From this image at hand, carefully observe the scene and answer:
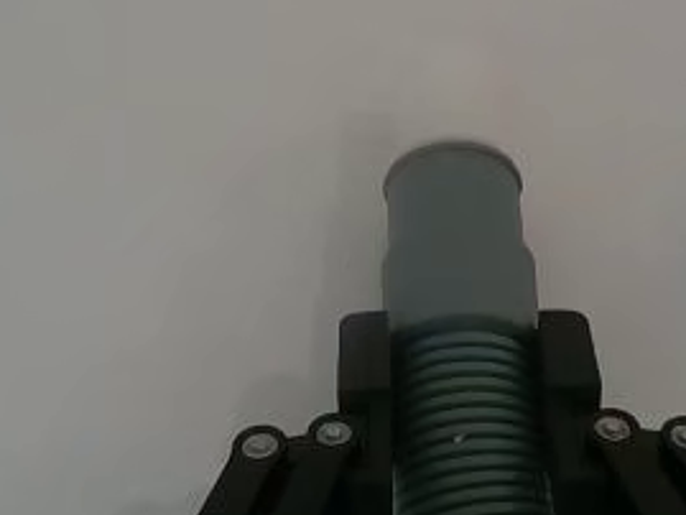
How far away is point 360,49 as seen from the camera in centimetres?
24.1

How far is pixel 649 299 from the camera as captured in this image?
18.0cm

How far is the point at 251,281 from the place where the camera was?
21.2 cm

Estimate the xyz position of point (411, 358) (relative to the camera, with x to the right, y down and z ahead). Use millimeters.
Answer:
(11, 15, 154)

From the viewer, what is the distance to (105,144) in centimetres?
23.6

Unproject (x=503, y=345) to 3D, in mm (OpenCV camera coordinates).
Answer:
(25, 13, 152)

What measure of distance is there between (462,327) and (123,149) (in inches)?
4.38

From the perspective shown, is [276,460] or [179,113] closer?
[276,460]

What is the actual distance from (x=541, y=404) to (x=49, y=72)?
0.159 meters

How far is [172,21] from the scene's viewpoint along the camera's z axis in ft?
0.838

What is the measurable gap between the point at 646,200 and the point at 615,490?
0.250 feet

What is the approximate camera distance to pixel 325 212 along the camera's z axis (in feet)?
0.724

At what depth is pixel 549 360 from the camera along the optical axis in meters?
0.149

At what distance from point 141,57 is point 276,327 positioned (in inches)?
3.32

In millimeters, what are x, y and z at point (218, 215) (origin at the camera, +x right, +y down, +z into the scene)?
(-27, -9, 222)

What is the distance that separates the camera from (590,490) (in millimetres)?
138

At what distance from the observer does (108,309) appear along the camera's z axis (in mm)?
212

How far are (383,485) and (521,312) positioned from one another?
0.036 m

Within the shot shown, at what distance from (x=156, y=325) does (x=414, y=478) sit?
0.082 meters
